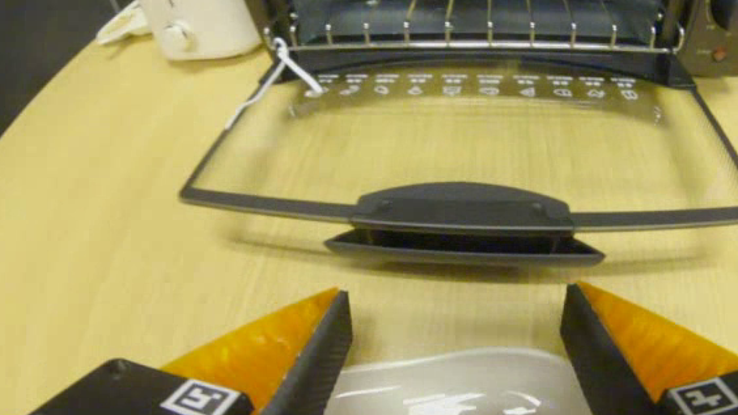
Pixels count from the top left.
Relative to the camera, the spot at pixel (325, 104) sits at a depth of 10.9 in.
Relative to the camera, the dark door handle at (463, 207) sits at a depth of 5.8 in.
Relative to the camera, the spot at pixel (692, 142) sits at a depth of 7.2 in.
Relative to the camera, the spot at pixel (370, 295) sits at a depth of 7.5 in.
